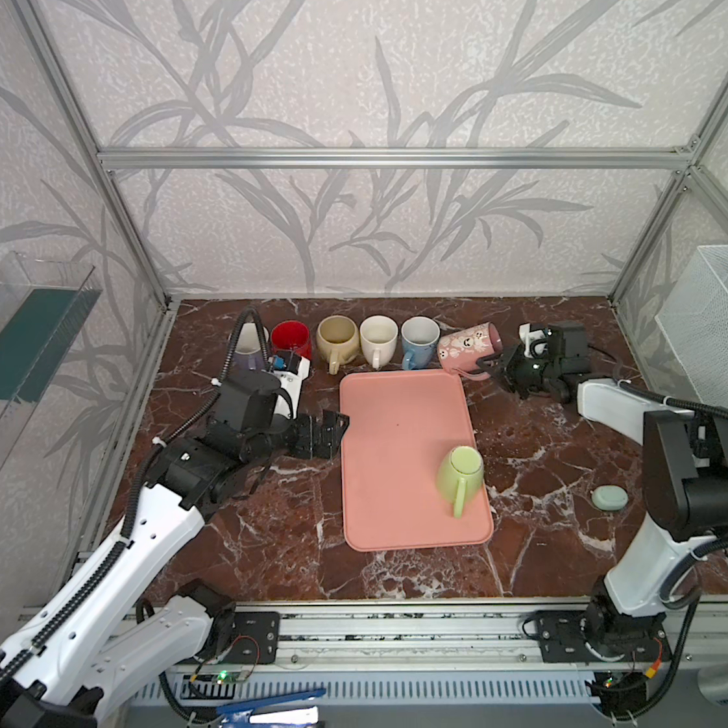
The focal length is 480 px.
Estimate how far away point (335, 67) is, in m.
0.856
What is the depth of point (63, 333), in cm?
69.2
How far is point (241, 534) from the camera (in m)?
0.859
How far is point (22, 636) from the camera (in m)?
0.399
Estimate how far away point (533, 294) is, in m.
1.273
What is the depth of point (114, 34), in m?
0.805
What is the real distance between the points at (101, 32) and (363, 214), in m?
0.574
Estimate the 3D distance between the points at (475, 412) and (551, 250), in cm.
46.6
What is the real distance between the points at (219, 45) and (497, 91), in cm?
50.8
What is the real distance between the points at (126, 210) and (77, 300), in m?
0.399
